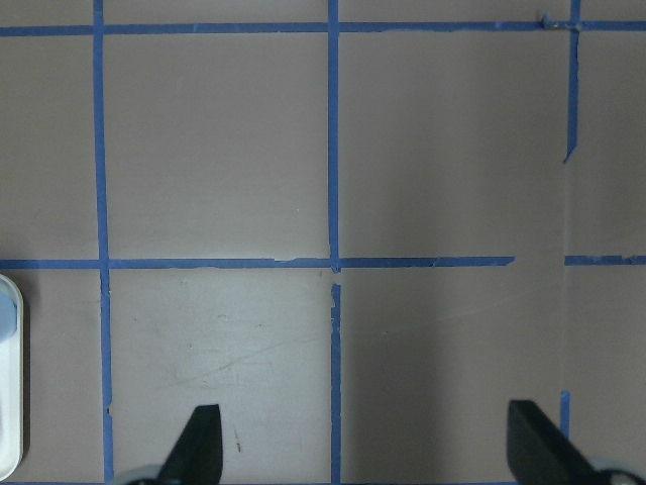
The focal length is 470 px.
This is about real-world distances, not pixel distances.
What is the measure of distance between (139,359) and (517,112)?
1.533ft

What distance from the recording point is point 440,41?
18.71 inches

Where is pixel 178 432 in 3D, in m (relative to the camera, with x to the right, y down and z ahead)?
(-0.157, 0.200, 0.496)

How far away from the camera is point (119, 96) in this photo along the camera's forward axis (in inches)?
18.89

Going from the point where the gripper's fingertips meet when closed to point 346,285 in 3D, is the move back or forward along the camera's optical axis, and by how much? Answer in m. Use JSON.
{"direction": "forward", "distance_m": 0.327}

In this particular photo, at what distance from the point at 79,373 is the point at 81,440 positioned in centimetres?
7.2

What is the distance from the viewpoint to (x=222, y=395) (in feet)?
1.62

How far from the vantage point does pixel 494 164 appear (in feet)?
1.58

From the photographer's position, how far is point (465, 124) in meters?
0.48

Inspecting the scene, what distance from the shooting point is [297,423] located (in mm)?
495

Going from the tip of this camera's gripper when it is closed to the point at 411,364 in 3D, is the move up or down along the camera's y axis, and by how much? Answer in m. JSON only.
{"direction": "down", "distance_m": 0.068}

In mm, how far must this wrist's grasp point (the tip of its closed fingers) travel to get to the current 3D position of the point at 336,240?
331

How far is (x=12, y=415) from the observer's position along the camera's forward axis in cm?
49.0

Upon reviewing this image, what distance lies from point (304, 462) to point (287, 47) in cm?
43.1

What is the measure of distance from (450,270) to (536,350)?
12.3cm

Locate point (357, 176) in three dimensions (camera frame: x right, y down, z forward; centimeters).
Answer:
(3.3, -7.0, 48.2)

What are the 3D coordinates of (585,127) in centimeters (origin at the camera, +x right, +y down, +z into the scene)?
(26.6, -11.9, 47.9)

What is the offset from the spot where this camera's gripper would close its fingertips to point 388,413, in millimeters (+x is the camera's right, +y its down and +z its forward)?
(53, 121, 333)

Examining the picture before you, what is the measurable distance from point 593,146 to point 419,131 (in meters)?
0.18

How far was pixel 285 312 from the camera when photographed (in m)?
0.49

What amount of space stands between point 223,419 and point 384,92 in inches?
14.95

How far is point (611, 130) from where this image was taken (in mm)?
479
